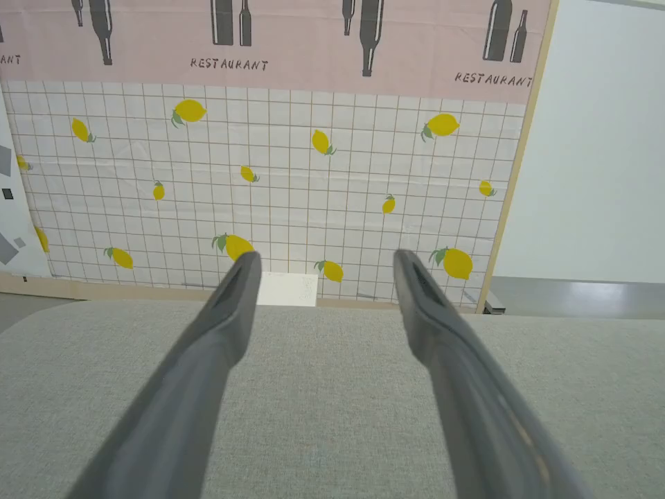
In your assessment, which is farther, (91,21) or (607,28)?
(607,28)

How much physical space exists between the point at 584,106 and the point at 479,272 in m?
0.560

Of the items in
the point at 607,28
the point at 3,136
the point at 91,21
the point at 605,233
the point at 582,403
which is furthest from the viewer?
the point at 605,233

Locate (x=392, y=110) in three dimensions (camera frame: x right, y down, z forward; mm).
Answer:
(137, -325, 790)

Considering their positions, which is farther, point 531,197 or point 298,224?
point 531,197

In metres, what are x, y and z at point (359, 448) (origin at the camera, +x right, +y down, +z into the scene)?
(0.019, 0.142, 0.247)

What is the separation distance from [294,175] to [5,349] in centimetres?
64.6

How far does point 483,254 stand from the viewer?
938mm

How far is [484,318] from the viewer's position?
440 millimetres

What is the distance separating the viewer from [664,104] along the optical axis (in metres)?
0.961

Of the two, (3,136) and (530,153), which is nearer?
(3,136)

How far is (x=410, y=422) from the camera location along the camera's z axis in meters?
0.273

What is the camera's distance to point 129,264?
0.952 metres

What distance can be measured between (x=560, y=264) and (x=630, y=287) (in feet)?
0.960

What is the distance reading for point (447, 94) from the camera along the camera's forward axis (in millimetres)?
777

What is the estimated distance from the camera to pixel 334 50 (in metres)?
0.737

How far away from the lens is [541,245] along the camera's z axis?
1137mm

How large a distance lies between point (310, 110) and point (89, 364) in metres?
0.671

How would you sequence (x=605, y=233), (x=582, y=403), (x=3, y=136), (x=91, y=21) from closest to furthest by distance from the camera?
(x=582, y=403) < (x=91, y=21) < (x=3, y=136) < (x=605, y=233)

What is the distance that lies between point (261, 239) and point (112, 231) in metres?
0.419

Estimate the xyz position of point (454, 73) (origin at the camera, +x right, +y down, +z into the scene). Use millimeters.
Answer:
(270, -396, 759)

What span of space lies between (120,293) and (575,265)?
146.2 cm

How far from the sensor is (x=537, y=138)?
3.258 ft
